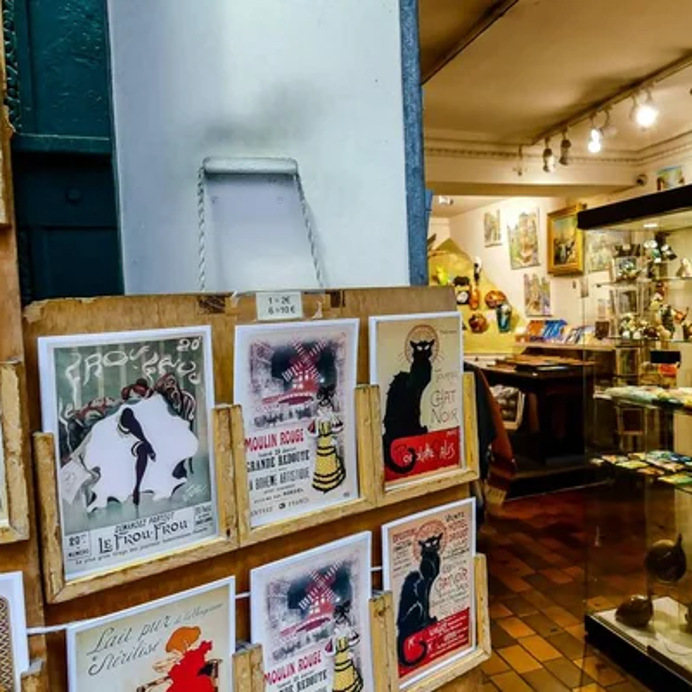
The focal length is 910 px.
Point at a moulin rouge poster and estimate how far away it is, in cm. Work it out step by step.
Pixel: (298, 416)
Edges: (294, 516), (298, 322)
Size in pixels = sqrt((298 - 294)^2 + (516 - 322)^2) = 194 px
Physical size: about 23.9 cm
Depth = focal length * physical size / size in pixels = 910 * 23.9 / 194 = 112.1 cm
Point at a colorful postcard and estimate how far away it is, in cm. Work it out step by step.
Pixel: (130, 443)
Edges: (128, 333), (132, 561)
Size in pixels = sqrt((132 - 128)^2 + (561 - 333)^2) = 228 px
Physical size: about 24.9 cm
Depth = focal length * physical size / size in pixels = 910 * 24.9 / 228 = 99.4 cm
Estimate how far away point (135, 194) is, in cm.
121.2
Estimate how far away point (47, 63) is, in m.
1.049
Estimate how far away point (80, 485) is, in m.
0.954
